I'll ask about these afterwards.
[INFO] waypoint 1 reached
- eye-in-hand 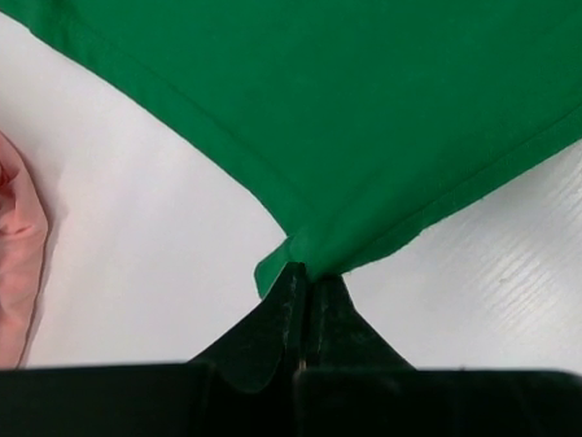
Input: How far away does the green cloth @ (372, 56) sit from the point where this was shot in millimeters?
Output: approximately 225 millimeters
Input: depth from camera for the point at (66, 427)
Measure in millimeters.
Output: approximately 33 millimeters
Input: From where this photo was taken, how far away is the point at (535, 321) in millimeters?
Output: approximately 232 millimeters
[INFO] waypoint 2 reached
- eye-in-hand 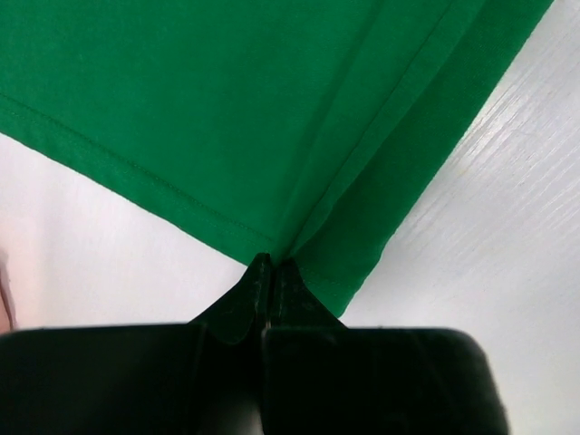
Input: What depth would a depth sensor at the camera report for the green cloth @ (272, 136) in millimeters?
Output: approximately 147 millimeters
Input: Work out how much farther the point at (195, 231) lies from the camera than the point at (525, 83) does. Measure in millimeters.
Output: approximately 67 millimeters
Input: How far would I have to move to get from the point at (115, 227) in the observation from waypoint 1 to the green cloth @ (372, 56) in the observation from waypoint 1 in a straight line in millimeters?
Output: approximately 190 millimeters
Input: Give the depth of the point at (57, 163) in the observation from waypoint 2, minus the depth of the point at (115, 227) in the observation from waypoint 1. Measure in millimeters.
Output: -140 millimeters
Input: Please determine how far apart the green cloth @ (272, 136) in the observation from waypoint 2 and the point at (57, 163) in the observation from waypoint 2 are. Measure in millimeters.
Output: approximately 119 millimeters
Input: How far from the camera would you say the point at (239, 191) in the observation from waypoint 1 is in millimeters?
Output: approximately 279 millimeters
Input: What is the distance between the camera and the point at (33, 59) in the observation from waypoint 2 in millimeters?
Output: approximately 155 millimeters
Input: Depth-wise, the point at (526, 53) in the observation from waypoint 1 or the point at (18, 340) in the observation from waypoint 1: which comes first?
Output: the point at (526, 53) in the observation from waypoint 1
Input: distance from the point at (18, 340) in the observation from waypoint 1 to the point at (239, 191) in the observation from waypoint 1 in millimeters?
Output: approximately 215 millimeters
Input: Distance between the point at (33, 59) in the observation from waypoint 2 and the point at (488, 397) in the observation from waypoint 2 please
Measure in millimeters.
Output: approximately 202 millimeters
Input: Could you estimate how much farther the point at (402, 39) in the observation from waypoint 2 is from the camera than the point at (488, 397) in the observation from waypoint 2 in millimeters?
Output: approximately 88 millimeters
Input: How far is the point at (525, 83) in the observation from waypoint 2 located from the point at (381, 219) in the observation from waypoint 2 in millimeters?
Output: approximately 68 millimeters
